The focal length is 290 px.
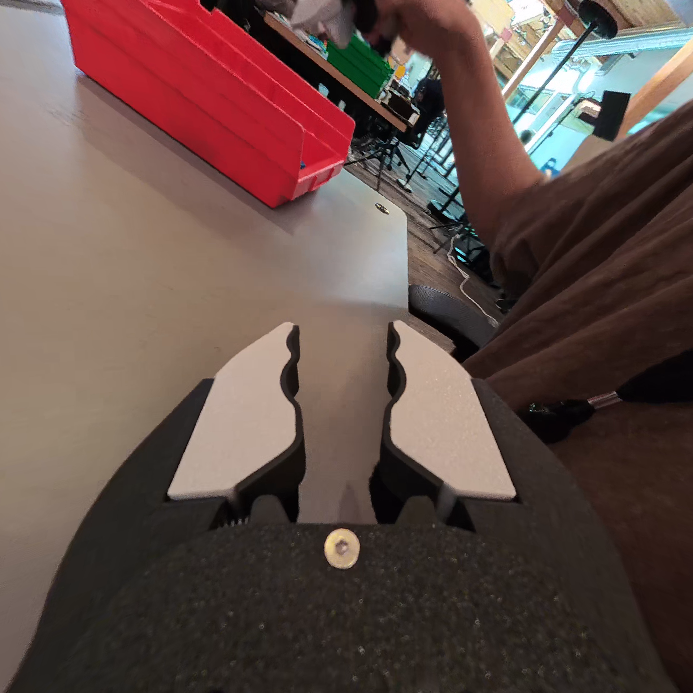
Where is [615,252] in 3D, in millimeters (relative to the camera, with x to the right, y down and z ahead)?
(244, -86, 264)

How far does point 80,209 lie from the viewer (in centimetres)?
22.7

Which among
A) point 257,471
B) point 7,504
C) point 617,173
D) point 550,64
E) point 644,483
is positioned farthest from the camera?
point 550,64

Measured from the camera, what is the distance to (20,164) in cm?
22.3

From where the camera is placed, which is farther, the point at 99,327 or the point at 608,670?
the point at 99,327

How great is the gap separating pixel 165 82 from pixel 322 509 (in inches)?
17.43

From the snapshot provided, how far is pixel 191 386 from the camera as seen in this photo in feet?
0.628

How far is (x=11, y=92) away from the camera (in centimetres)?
26.2

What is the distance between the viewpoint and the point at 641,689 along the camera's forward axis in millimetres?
39

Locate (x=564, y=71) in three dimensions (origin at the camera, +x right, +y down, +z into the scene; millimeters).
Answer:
(3674, -4628, 4896)

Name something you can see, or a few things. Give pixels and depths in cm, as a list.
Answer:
- grey table (112, 262): 21.4 cm
- red bin (210, 94): 30.2 cm

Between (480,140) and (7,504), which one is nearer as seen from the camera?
(7,504)

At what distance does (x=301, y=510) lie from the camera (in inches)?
7.09

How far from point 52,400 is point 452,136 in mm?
480

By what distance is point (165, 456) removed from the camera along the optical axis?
6.8cm

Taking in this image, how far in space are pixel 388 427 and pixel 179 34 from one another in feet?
1.347

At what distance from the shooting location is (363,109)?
1.455 meters

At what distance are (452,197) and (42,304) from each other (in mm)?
4053
